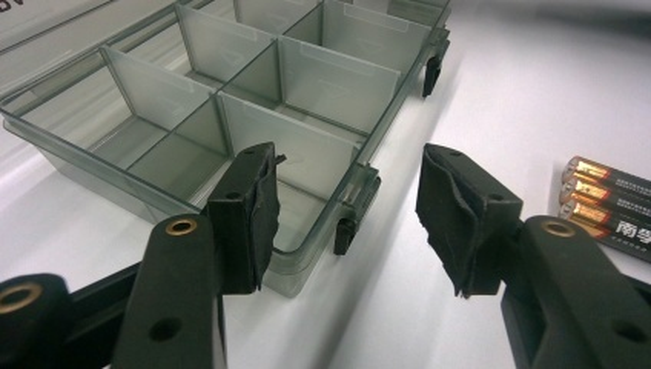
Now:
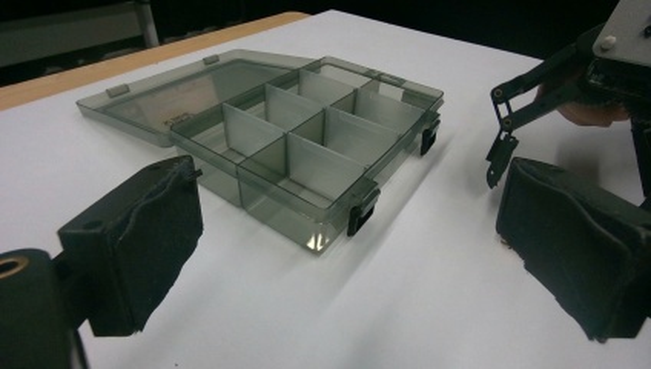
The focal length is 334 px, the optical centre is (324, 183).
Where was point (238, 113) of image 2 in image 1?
[134, 62]
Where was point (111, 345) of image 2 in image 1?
out of view
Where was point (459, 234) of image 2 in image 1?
hidden
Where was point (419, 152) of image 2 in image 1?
[422, 93]
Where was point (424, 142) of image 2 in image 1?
[428, 77]
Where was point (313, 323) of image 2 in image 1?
out of view
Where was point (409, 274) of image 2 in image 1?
[434, 304]
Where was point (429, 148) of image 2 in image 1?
[434, 84]
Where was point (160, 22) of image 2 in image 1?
out of view
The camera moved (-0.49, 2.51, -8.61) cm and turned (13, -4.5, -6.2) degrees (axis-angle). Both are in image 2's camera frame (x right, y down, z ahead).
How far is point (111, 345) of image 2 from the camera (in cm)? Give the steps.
Match in image 1: out of view, so can't triangulate
Depth by eye ≈ 15.3 cm
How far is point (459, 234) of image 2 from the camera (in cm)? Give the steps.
Match in image 1: hidden, so can't triangulate
Depth by eye ≈ 22.5 cm
